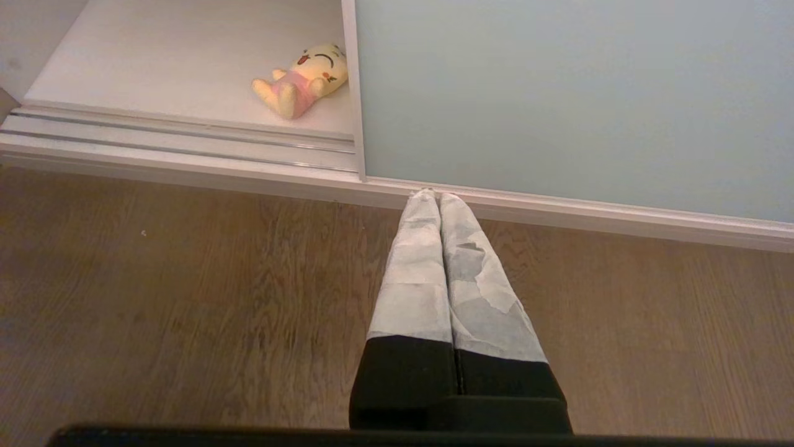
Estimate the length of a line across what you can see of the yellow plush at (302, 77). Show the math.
Actual span ≈ 7.5 cm
Opposite edges: (293, 62), (315, 100)
Apparent span = sqrt((315 - 293)^2 + (100 - 62)^2) = 44 px
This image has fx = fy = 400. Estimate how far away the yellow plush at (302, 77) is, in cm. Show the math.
Depth = focal length * actual span / apparent span = 400 * 7.5 / 44 = 68.2 cm
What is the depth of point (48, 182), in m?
0.751
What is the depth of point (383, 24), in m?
0.421
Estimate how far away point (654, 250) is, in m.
0.754
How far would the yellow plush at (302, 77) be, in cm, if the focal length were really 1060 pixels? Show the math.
Depth = focal length * actual span / apparent span = 1060 * 7.5 / 44 = 180.7 cm
